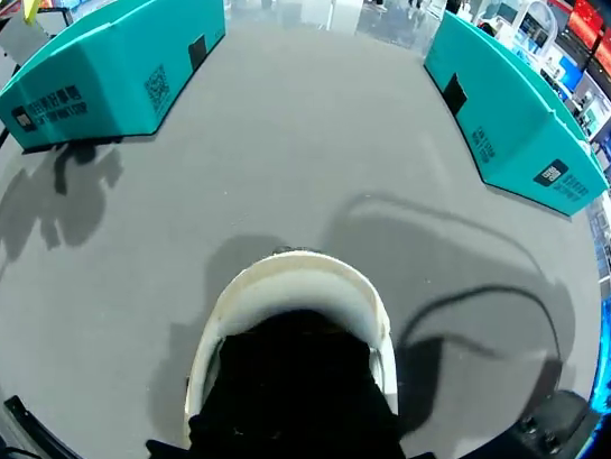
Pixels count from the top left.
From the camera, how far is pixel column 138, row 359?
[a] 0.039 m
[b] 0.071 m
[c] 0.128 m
[c] 0.128 m

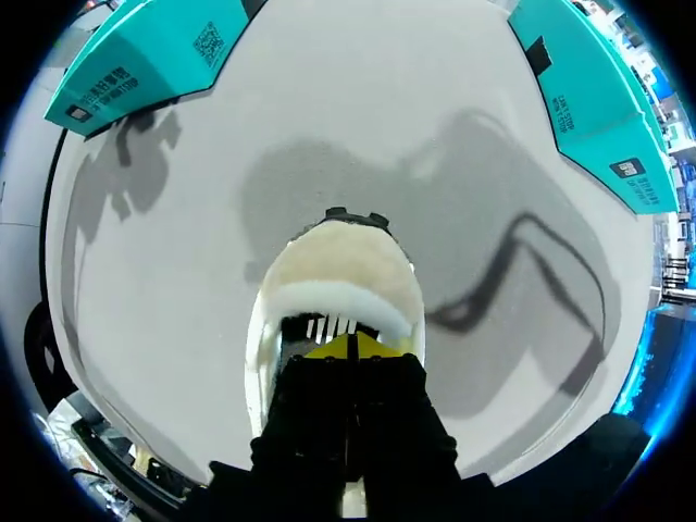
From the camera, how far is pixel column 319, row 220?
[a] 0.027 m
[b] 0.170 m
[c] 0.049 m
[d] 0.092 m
[b] 0.170 m

